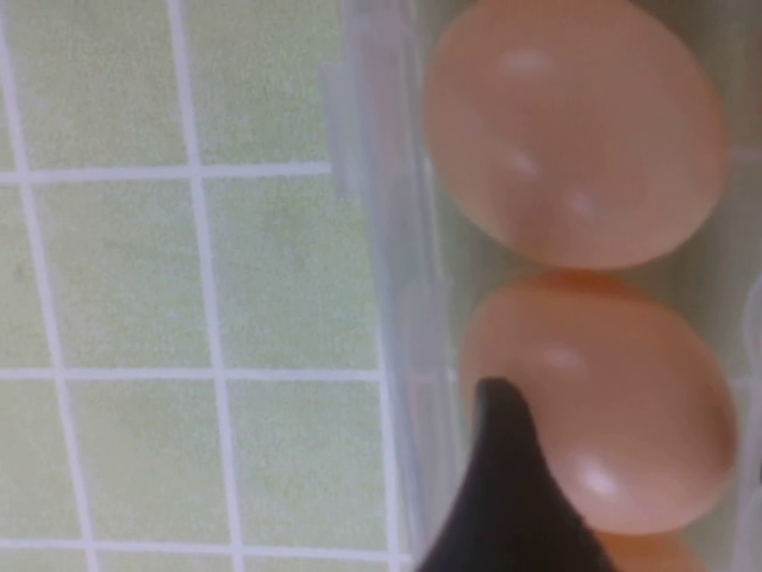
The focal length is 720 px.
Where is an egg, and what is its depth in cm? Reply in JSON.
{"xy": [607, 405], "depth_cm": 12.3}
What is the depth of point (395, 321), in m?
0.165
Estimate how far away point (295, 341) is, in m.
0.170
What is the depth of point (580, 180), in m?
0.115
